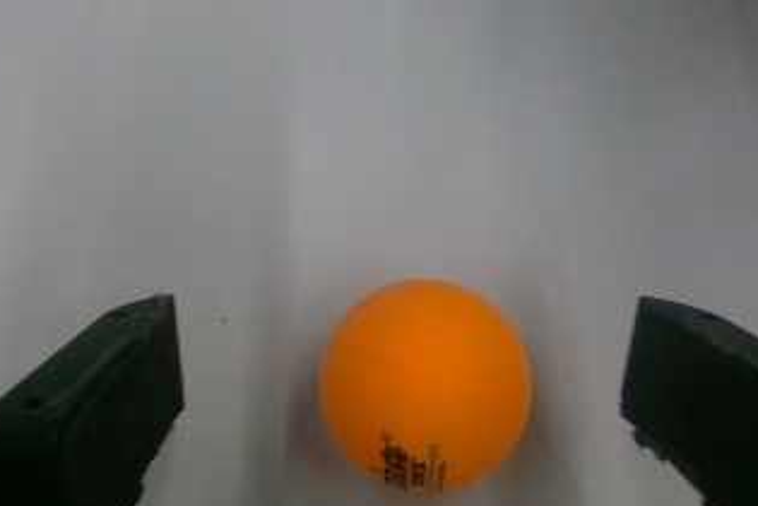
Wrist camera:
The estimated width of the orange ball is 4 cm.
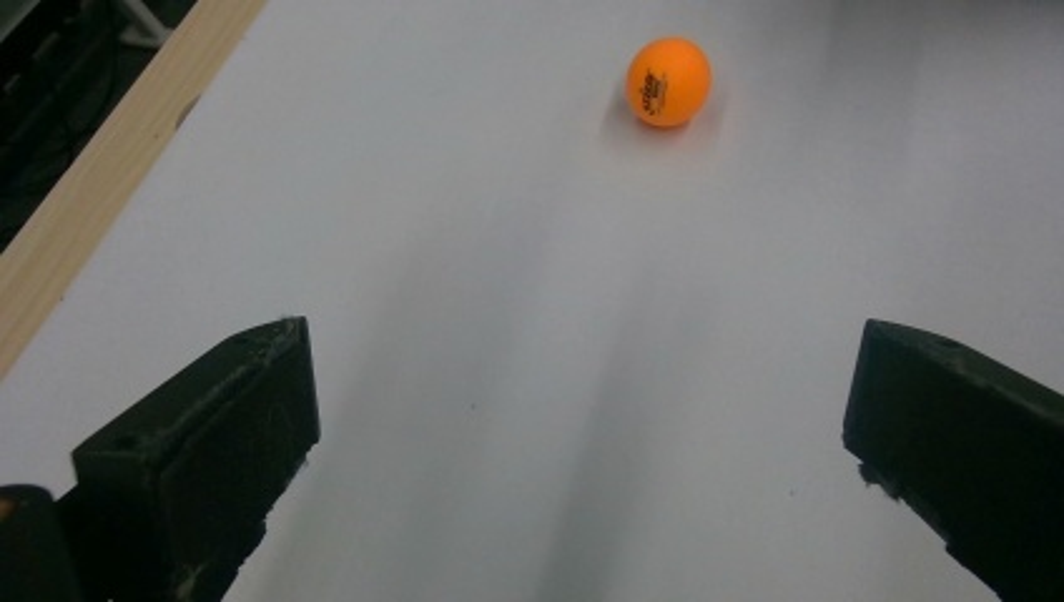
The estimated width of the ball is 4 cm.
